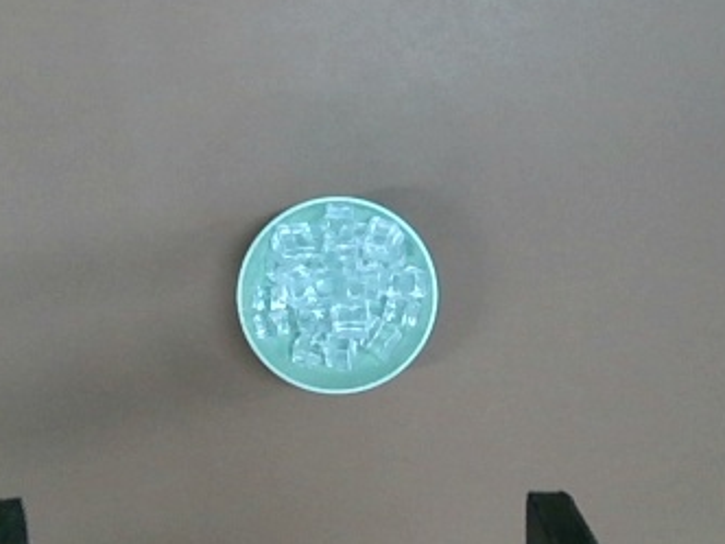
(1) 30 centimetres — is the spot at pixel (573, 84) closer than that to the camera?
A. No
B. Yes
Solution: A.
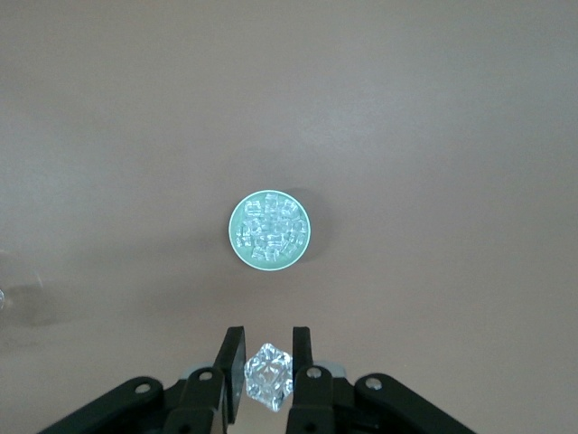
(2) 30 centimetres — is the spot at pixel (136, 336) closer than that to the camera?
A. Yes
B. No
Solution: B.
